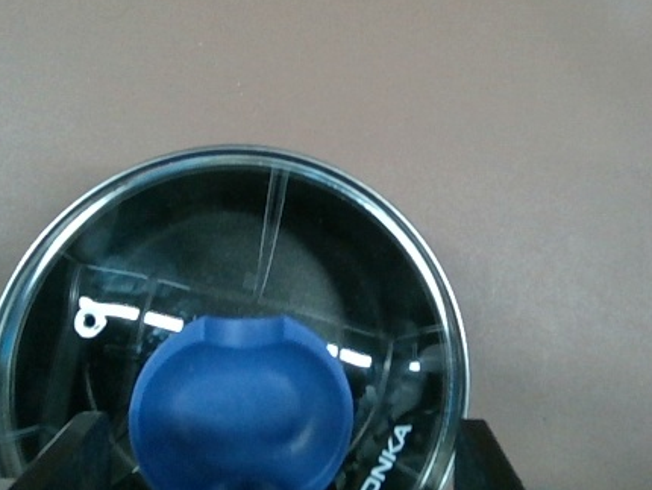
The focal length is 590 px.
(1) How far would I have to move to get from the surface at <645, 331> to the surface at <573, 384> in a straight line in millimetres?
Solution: 52 millimetres
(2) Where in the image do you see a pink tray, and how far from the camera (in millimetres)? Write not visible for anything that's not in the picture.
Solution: not visible
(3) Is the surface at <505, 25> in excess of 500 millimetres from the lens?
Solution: no
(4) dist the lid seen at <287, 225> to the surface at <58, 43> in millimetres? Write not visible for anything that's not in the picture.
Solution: 148 millimetres
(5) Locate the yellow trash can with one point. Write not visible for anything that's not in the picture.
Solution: not visible
